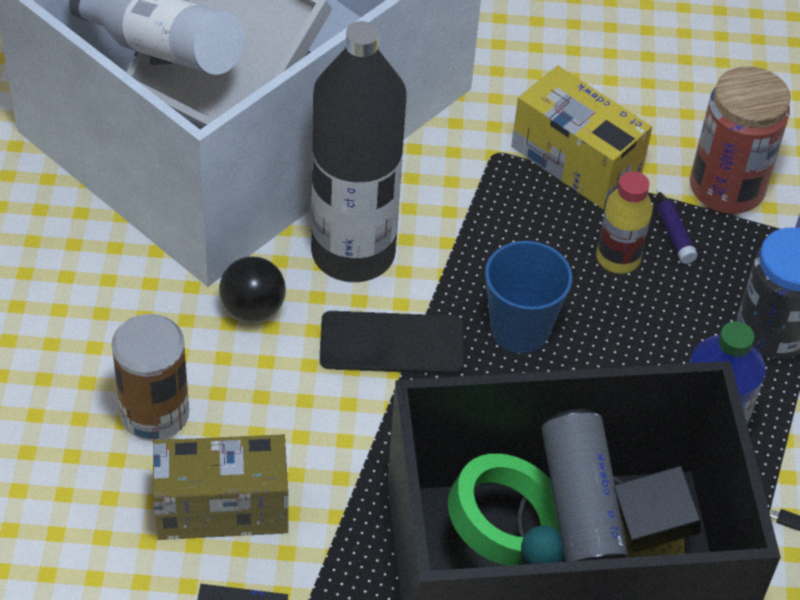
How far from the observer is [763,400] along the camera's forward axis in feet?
6.131

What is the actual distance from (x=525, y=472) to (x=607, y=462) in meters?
0.110

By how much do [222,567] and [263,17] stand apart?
1.838 ft

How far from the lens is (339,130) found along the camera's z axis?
1.762 meters

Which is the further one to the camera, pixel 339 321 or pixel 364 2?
pixel 364 2

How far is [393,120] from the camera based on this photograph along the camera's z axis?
1.765m

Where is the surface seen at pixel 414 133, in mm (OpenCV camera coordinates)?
(16, -182, 2067)

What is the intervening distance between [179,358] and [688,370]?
0.459 metres

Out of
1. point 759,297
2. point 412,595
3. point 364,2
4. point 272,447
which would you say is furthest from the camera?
point 364,2

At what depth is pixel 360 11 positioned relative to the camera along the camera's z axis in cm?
216.2

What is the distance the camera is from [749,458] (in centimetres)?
162.2

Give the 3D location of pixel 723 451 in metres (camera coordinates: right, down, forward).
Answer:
(0.289, 0.135, 1.690)

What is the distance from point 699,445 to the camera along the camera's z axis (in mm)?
1774

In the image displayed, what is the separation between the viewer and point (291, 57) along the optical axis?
6.131ft

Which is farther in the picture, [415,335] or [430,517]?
[415,335]

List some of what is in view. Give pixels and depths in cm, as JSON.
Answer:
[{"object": "ball", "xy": [252, 289], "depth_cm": 185.0}, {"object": "marker", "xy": [675, 229], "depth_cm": 197.6}]

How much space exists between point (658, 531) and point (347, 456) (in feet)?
1.134

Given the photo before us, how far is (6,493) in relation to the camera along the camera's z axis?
1766mm
